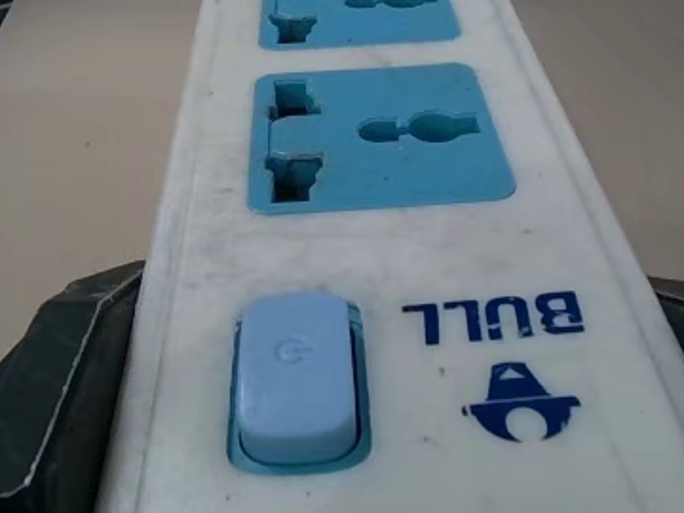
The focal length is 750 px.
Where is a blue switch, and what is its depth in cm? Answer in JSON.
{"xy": [291, 399], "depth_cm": 6.5}
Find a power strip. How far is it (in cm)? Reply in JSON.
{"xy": [394, 266], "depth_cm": 7.9}
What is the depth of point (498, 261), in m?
0.08
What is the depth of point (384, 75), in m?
0.11
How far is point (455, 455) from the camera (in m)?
0.06
